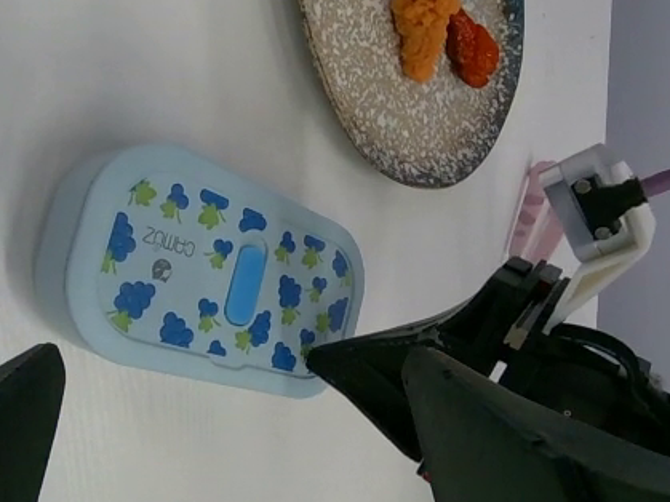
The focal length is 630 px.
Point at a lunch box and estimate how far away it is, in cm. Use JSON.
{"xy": [202, 291], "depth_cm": 29.6}
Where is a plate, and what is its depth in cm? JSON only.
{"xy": [389, 96], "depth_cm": 43.7}
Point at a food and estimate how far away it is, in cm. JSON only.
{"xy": [424, 21], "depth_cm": 41.2}
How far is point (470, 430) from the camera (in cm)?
11.0
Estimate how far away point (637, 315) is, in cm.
76.4
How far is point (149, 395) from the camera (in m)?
0.34
